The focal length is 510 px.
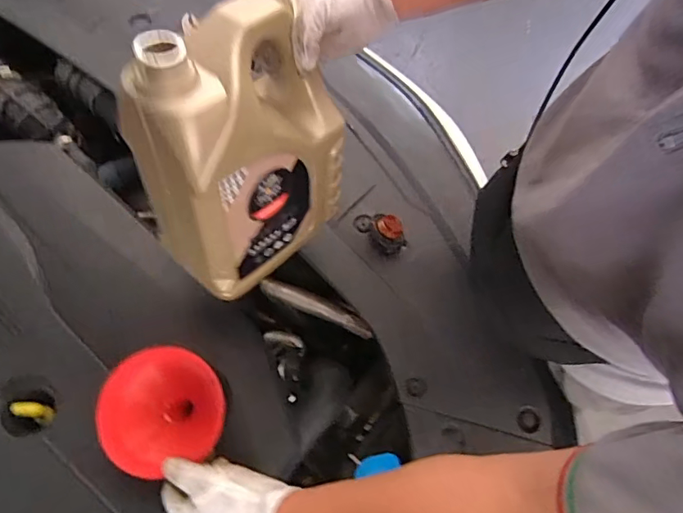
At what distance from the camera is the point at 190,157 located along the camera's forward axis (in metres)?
0.41

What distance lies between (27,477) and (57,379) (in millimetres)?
108

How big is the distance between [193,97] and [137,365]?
29.8 cm

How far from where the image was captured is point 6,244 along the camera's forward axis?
2.159 ft

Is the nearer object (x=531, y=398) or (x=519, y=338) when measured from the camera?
(x=519, y=338)

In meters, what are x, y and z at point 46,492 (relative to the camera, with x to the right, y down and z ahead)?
(-0.316, 0.253, 0.540)

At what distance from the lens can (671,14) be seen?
0.28m

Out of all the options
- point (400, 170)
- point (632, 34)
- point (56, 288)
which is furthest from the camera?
point (400, 170)

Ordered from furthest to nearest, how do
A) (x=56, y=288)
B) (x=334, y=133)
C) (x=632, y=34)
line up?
(x=56, y=288) > (x=334, y=133) > (x=632, y=34)

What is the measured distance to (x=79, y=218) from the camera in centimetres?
70.1

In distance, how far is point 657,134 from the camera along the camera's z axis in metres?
0.27

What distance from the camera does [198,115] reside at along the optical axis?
0.39 meters

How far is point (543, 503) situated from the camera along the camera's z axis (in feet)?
1.09

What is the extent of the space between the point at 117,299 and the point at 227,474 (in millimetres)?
311

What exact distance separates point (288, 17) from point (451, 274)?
0.41 metres

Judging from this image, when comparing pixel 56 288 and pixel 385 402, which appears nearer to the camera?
pixel 56 288

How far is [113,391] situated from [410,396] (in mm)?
344

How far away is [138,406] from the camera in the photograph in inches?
20.76

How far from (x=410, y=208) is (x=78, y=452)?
1.718 feet

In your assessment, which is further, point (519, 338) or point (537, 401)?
point (537, 401)

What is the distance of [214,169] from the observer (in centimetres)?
42.0

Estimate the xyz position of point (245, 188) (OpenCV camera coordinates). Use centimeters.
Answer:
(-8.7, -6.1, 45.9)

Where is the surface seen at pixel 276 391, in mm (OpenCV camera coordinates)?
(-98, 202, 759)
